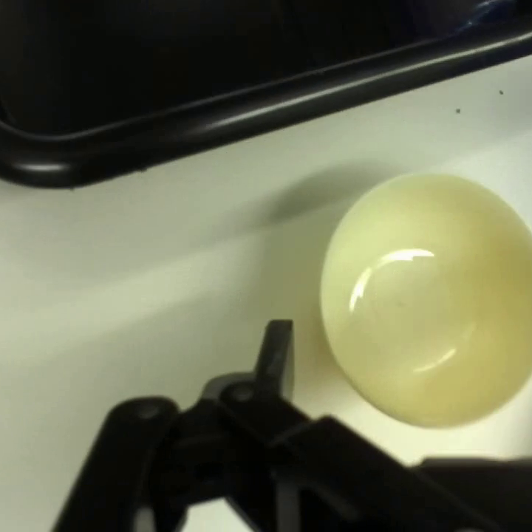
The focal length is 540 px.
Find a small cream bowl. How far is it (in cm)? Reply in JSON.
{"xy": [438, 295], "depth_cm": 20.8}
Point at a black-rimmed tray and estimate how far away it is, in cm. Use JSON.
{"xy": [300, 96], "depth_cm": 17.7}
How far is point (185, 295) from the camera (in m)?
0.187
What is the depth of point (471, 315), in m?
0.207
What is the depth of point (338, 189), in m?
0.208
